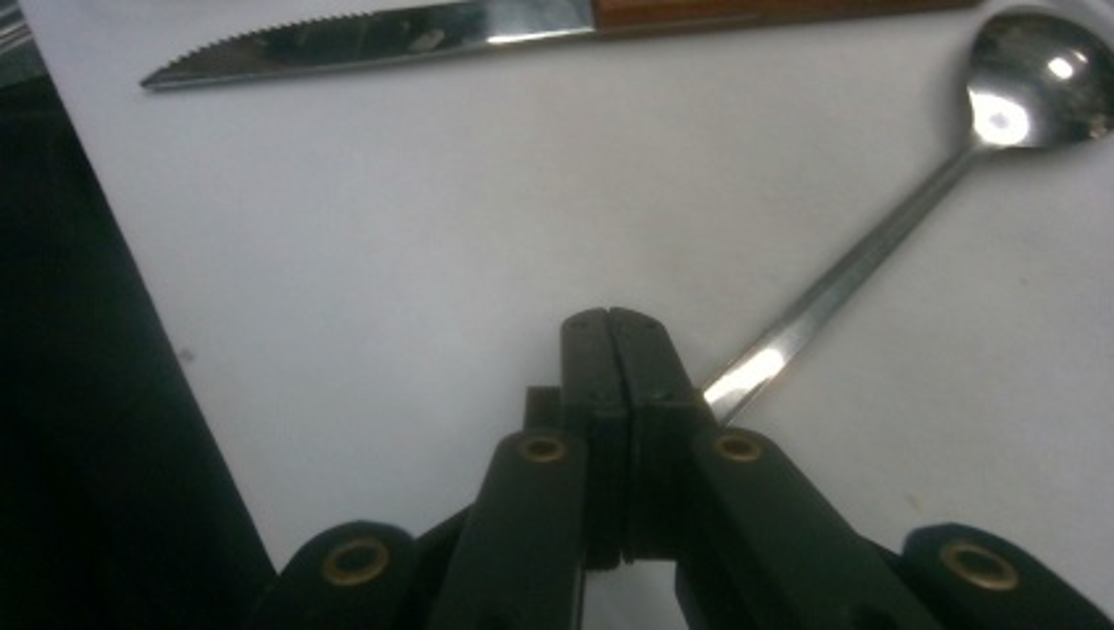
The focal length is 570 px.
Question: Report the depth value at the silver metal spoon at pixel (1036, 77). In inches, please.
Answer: 5.1

